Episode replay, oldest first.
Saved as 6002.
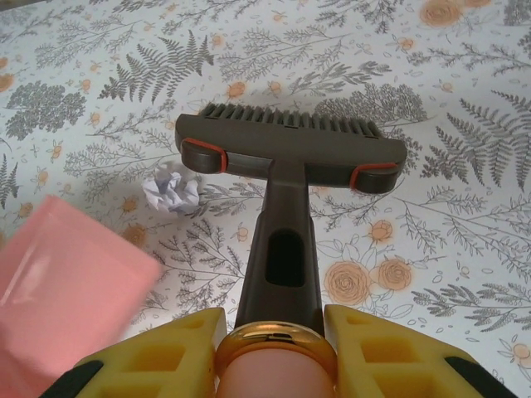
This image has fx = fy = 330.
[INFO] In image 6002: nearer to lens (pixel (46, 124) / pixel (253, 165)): pixel (253, 165)
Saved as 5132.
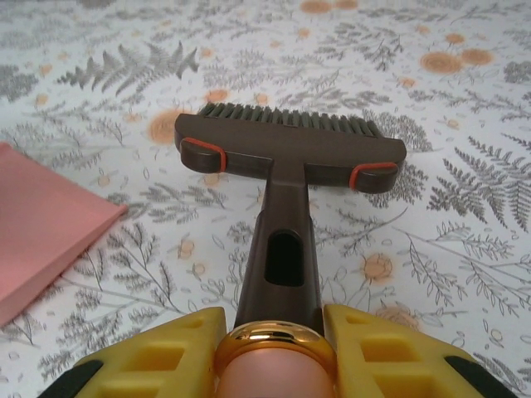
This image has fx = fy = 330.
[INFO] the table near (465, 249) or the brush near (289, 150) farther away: the table
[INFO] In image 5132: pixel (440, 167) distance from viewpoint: 0.26 m
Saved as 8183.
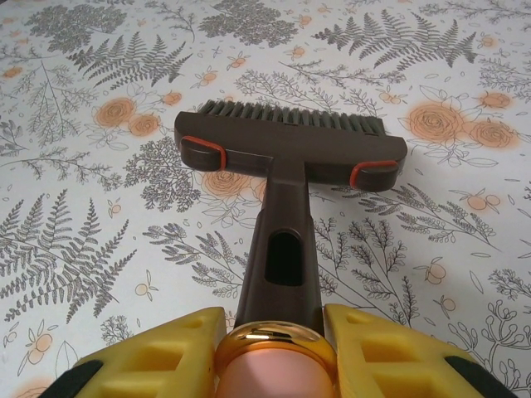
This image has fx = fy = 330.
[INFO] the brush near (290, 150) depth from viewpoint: 0.17 m
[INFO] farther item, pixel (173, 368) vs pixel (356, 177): pixel (356, 177)
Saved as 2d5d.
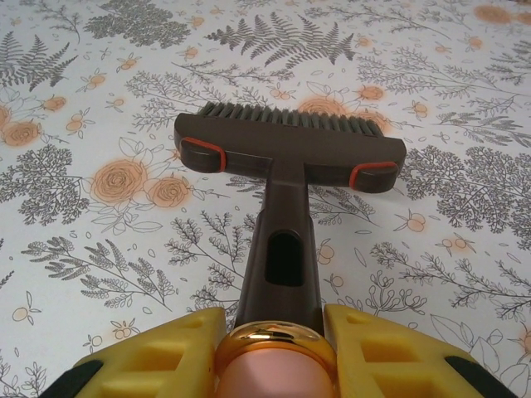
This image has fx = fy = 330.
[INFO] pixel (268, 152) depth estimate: 0.17 m
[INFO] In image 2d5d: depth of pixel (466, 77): 0.31 m
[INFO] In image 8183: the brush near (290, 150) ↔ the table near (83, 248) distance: 0.17 m
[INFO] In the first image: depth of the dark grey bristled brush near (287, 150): 0.17 m
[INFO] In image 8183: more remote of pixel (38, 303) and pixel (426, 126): pixel (426, 126)
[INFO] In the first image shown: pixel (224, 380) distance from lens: 0.07 m
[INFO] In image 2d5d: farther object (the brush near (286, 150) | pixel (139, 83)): pixel (139, 83)
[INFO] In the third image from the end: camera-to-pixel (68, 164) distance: 0.28 m
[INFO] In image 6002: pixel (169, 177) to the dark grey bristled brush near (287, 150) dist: 0.20 m
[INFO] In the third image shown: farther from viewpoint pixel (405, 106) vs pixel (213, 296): pixel (405, 106)
